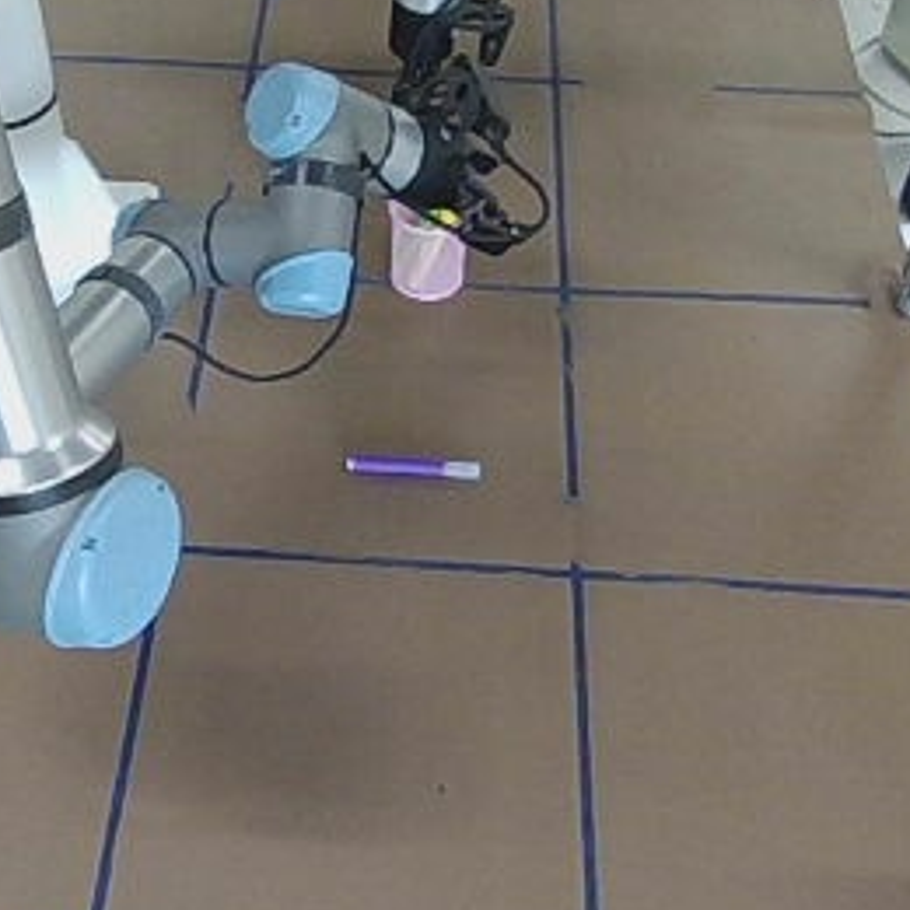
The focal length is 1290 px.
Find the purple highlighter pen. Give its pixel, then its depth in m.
(397, 467), 1.308 m
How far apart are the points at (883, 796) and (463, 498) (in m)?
0.474
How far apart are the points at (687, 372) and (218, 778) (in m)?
0.688
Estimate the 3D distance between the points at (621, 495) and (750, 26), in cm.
88.4
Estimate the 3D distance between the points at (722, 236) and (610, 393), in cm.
30.2
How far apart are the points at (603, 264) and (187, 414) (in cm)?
52.7
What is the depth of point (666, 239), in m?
1.519
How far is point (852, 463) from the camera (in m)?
1.323
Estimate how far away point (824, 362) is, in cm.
140.9
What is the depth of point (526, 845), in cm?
108.2
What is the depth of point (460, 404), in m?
1.367
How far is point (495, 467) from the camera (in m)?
1.315
